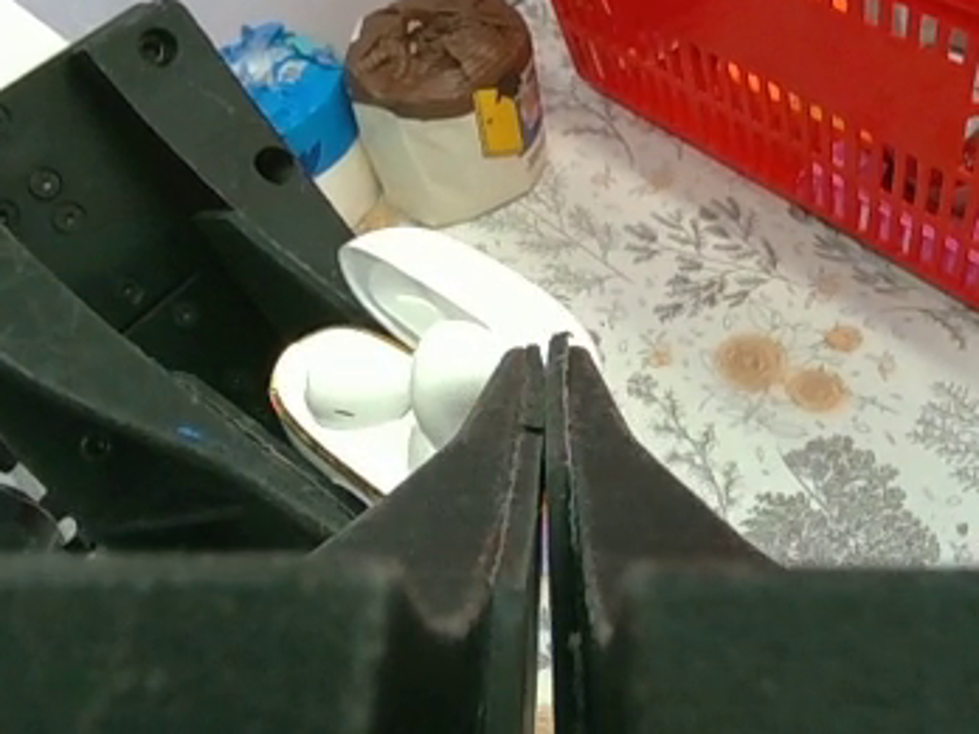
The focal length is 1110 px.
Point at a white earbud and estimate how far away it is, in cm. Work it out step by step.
Position in the image: (361, 386)
Edges: (308, 382), (409, 382)
Size in pixels = 409 - 308 = 101 px
True size ~ 1.6 cm
Distance from the camera = focal length * true size / size in pixels = 1110 * 1.6 / 101 = 17.6 cm
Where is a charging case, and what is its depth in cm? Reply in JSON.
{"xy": [417, 279], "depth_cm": 17.9}
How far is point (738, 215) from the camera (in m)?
0.711
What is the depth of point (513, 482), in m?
0.097
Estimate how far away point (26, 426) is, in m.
0.200
